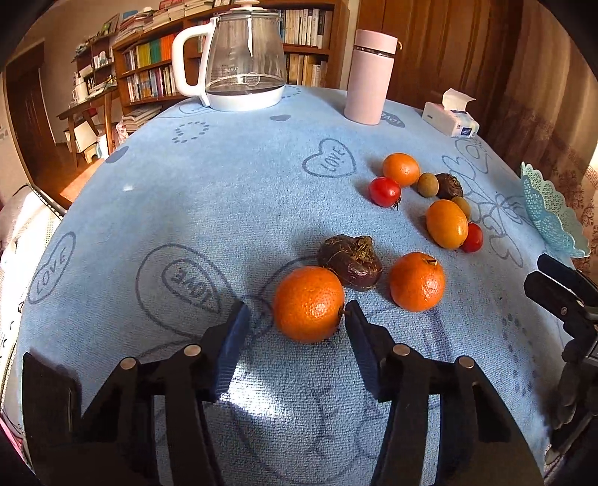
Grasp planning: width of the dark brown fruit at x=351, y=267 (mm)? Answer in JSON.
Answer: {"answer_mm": 39}
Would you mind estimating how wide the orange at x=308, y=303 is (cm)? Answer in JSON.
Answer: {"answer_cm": 3.4}
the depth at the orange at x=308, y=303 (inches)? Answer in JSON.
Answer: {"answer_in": 4.1}
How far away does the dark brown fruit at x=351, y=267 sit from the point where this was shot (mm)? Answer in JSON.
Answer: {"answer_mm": 126}
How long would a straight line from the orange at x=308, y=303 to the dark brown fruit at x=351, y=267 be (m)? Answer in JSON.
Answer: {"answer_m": 0.037}
